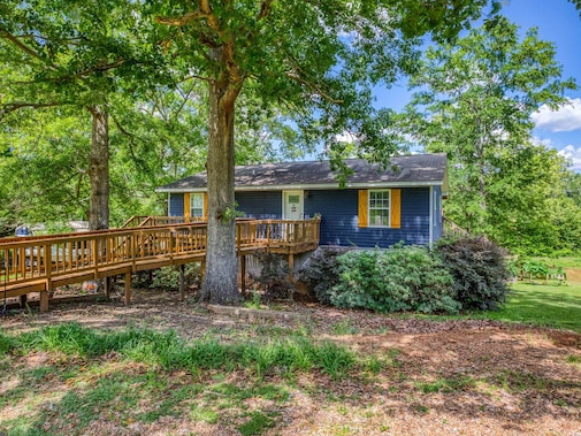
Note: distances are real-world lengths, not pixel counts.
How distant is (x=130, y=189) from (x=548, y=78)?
21941 mm

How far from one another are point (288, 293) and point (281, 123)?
1521 cm

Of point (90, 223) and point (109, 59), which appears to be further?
point (90, 223)

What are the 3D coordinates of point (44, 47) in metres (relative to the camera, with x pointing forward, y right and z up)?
(7.47, -5.07, 3.52)

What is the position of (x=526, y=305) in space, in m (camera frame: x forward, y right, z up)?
(11.15, 7.45, -2.75)

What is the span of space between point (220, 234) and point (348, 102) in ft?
16.1

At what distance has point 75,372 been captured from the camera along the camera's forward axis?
14.1 feet

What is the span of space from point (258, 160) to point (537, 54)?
57.5 feet

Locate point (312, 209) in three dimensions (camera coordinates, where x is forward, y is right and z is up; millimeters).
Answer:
(14555, 905, 333)

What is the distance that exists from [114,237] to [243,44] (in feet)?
18.6

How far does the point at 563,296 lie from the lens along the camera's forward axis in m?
13.2

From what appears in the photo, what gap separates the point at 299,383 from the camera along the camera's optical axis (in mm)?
3955

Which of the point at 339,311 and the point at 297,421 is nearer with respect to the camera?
the point at 297,421

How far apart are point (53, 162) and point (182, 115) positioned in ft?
31.2

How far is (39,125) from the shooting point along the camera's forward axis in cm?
1279

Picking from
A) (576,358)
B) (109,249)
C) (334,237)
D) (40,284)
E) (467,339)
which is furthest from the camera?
(334,237)

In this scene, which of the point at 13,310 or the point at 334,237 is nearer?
the point at 13,310

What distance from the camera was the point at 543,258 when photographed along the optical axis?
24.9 m

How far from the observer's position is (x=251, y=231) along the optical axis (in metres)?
12.4

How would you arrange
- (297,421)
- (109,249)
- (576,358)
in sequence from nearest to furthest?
(297,421)
(576,358)
(109,249)

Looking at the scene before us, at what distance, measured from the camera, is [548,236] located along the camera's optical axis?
2330 centimetres

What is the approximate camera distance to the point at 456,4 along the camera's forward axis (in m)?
4.68

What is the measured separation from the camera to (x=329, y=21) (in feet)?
28.3
